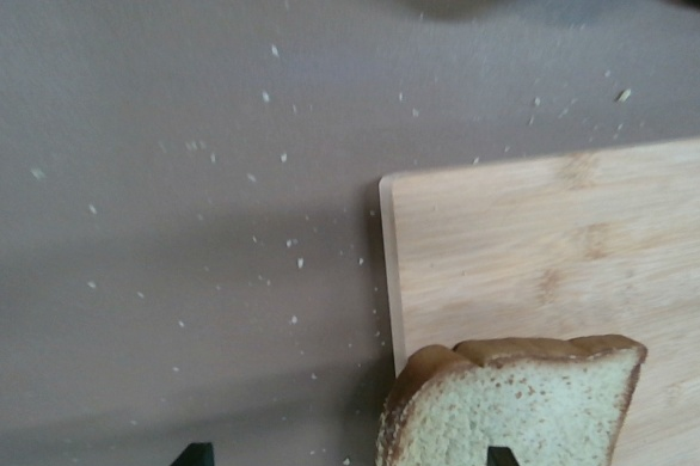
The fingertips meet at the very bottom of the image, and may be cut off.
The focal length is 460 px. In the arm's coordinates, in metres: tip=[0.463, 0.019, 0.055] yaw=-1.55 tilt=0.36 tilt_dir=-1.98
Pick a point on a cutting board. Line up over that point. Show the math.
Cutting board: at (603, 241)
Spot straight below the gripper: (317, 379)
Gap right in the picture ≈ 0.150 m
Gap up in the picture ≈ 0.060 m
Picture right, in the arm's axes = (cos(yaw), sin(yaw)) = (cos(-1.55), sin(-1.55)) = (0.021, -1.000)
Picture up, in the arm's axes = (-sin(yaw), cos(yaw)) = (1.000, 0.021)
Move = gap right × picture right + gap up × picture up = 0.150 × (0.021, -1.000) + 0.060 × (1.000, 0.021) = (0.063, -0.149) m
Target = tip + move = (0.463, 0.019) + (0.063, -0.149) = (0.526, -0.130) m
Length of the move = √(0.063² + (-0.149)²) = 0.162 m
Lined up before moving (within 0.02 m)? 0.162 ≥ 0.02, so no
